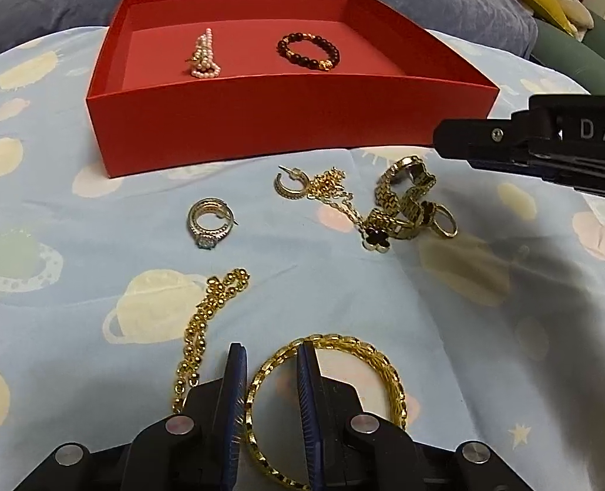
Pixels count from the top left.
**am i right that the point at column 3, row 144 is further from camera than the point at column 339, row 351**
Yes.

**how far between the red box at column 288, row 123 and the point at column 185, row 359**
124 millimetres.

**How far is the point at column 23, row 277 to the point at column 339, row 351?**
139 millimetres.

**Let me know the depth of the red box at column 288, row 123.**
180 millimetres.

